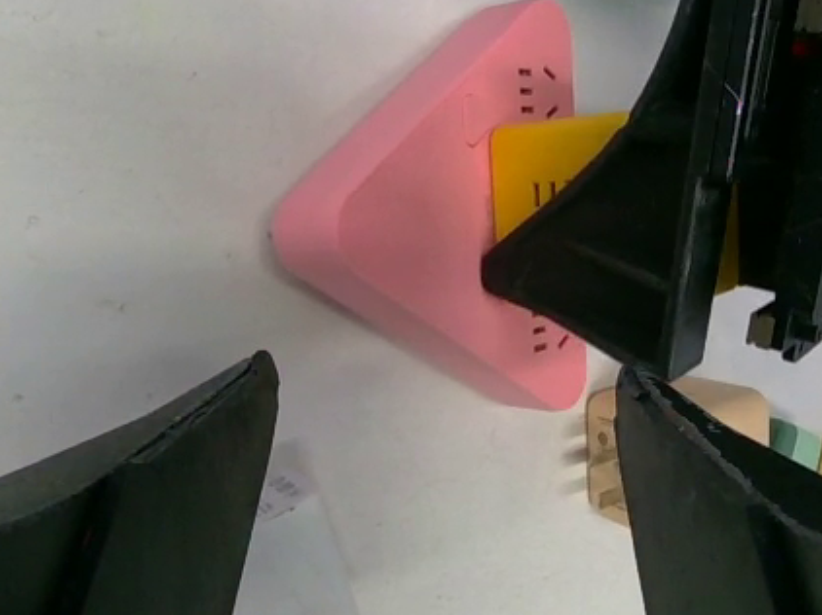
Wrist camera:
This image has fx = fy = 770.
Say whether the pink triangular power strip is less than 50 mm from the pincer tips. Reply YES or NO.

NO.

